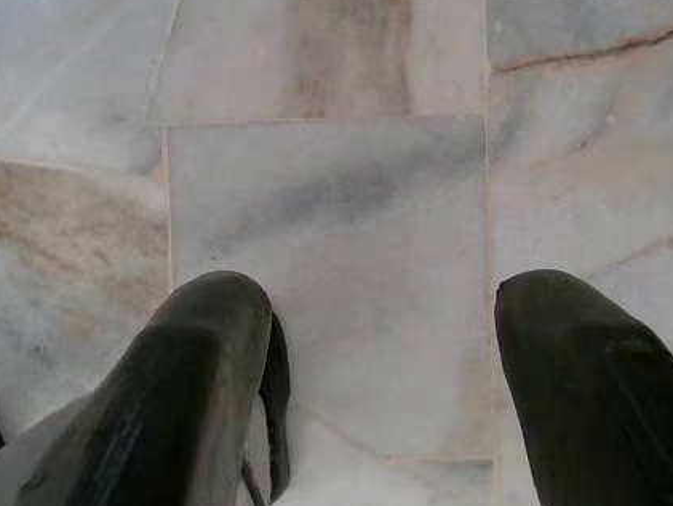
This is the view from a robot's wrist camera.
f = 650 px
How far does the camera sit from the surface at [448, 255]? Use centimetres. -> Approx. 63.4 centimetres.
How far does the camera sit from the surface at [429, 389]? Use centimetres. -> Approx. 63.8 centimetres.
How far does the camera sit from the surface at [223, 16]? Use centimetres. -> Approx. 63.5 centimetres.
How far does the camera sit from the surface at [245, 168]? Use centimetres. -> Approx. 63.8 centimetres.
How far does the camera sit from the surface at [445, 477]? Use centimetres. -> Approx. 64.0 centimetres.
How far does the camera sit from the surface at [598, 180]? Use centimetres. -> Approx. 63.3 centimetres.
